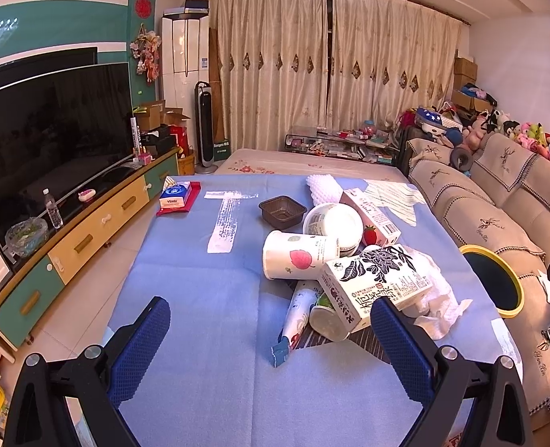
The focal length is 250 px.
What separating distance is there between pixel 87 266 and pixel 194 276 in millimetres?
1476

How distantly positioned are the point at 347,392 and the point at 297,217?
12.15 inches

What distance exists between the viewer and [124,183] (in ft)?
4.920

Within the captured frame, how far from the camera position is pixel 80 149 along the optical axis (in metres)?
1.279

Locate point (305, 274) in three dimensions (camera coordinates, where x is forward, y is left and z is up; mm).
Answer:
(296, -38, -62)

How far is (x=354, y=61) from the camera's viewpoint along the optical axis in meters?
2.306

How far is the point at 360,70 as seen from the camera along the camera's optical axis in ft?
7.730

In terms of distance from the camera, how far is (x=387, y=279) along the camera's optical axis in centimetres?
23.7

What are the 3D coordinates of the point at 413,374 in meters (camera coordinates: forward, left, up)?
(0.063, -0.049, -0.051)

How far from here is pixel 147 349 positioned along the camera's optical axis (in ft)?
0.256

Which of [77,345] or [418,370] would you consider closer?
[418,370]

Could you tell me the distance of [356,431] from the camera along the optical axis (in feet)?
0.547

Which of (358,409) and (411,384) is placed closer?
(411,384)

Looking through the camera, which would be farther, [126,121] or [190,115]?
[190,115]

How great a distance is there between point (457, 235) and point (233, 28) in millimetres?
3024

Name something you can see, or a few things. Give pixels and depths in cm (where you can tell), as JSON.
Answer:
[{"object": "brown tray", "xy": [282, 210]}, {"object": "TV", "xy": [49, 142]}, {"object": "white bowl", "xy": [335, 225], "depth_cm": 33.4}, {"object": "red pouch", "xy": [193, 194], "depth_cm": 53.4}, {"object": "tube", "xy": [299, 319], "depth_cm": 25.3}, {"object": "blue table cloth", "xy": [205, 289], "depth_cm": 32.0}]

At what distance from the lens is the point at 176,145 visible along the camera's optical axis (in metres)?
2.177

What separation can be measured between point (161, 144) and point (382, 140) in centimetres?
230.0
